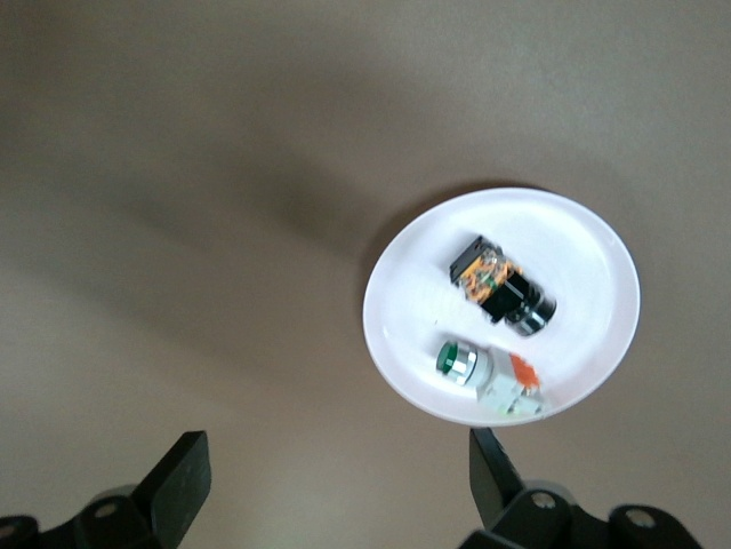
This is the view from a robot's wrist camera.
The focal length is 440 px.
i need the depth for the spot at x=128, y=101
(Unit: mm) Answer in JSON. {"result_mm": 281}
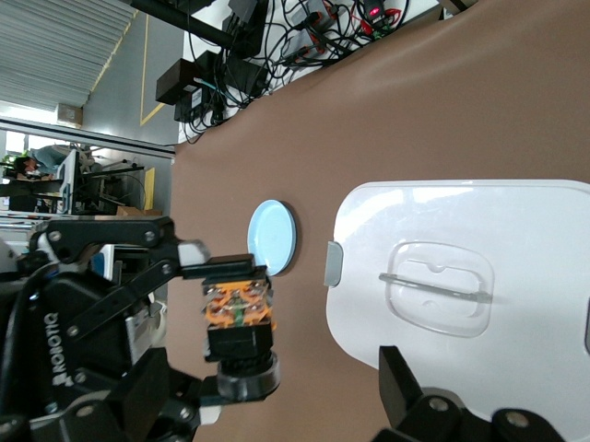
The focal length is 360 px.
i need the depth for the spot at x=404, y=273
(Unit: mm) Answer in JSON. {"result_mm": 426}
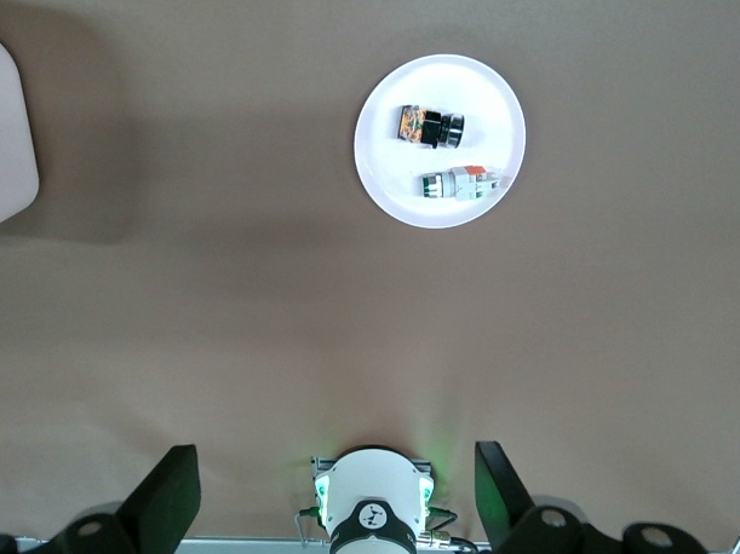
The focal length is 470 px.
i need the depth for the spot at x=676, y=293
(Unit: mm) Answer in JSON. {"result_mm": 594}
